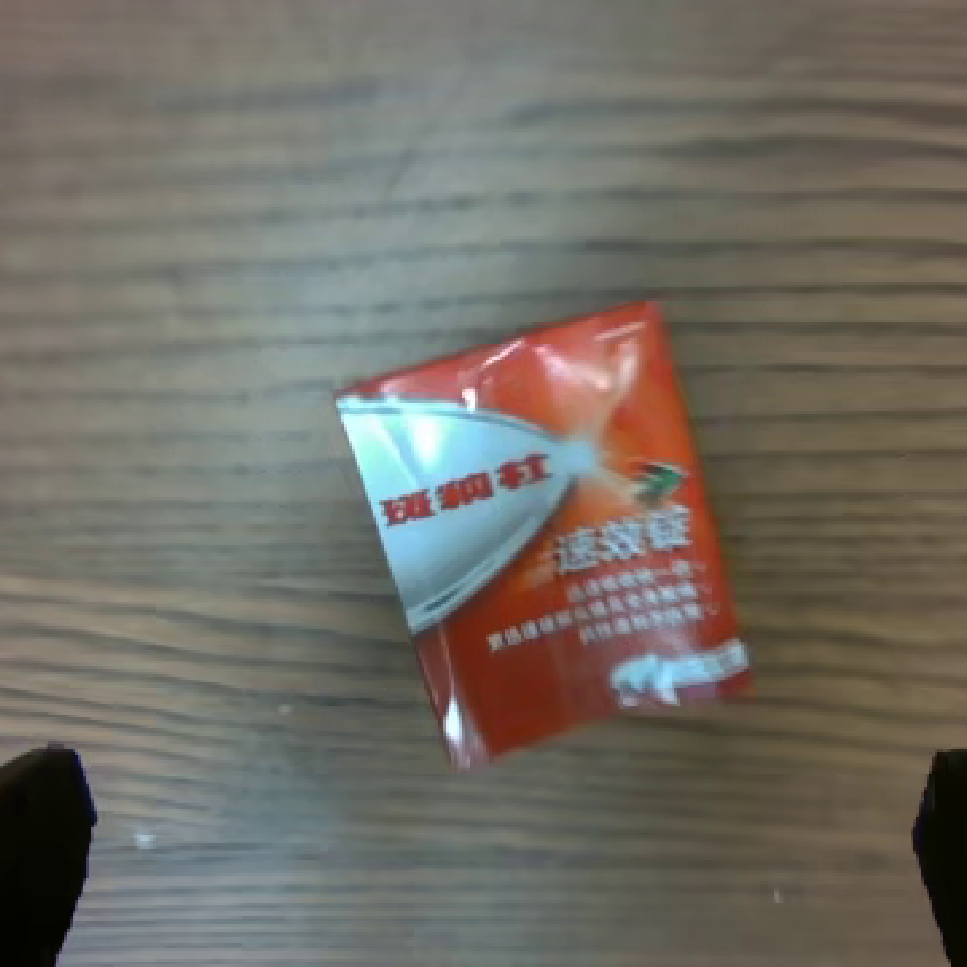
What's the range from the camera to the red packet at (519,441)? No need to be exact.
18 cm or so.
